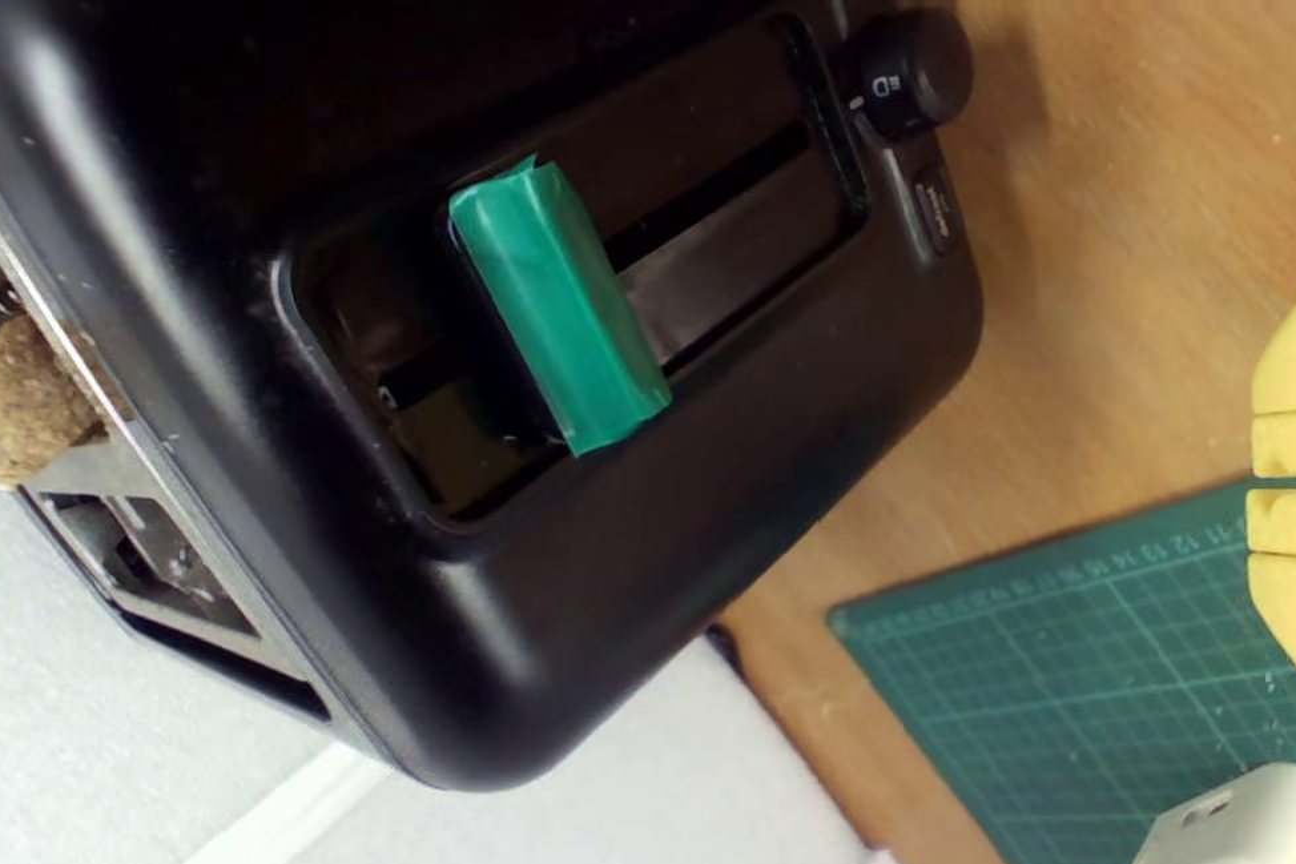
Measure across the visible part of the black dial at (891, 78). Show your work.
Physical size ≈ 4.3 cm
Edge pixels: (844, 97), (969, 48)
Size in the image = √((969 − 844)² + (97 − 48)²) = 134 px
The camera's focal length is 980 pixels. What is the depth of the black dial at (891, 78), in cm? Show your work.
Distance = focal length × physical size ÷ size in the image = 980 × 4.3 ÷ 134 = 31.4 cm
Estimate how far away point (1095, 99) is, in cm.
34.5
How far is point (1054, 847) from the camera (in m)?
0.568
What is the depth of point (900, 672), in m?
0.583
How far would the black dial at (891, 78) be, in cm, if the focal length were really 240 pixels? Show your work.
Distance = focal length × physical size ÷ size in the image = 240 × 4.3 ÷ 134 = 7.7 cm
